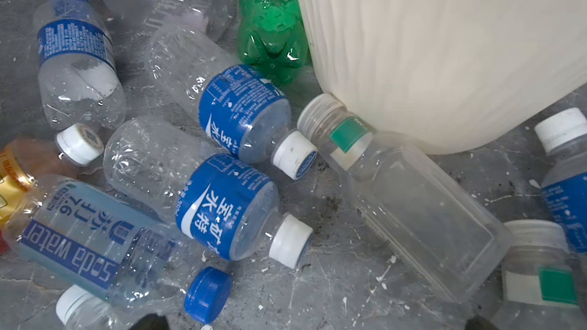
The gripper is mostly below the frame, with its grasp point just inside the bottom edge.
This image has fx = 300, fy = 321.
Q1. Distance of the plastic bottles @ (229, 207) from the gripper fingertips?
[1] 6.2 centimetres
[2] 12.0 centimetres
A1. 2

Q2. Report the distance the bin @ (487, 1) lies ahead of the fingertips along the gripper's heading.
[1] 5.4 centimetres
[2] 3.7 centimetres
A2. 1

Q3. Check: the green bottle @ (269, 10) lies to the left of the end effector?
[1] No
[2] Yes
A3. 2

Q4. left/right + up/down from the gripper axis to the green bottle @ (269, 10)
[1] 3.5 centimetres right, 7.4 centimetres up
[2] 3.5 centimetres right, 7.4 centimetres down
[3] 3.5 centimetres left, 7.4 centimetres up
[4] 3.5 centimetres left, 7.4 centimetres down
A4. 3

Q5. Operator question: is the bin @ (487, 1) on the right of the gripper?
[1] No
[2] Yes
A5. 2

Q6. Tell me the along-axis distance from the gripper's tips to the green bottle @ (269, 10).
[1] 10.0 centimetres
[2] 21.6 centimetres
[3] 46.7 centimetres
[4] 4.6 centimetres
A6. 2

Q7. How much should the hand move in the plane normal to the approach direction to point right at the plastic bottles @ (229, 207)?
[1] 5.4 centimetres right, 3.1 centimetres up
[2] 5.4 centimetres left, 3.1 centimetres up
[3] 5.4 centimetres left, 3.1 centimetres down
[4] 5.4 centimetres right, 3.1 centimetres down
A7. 3

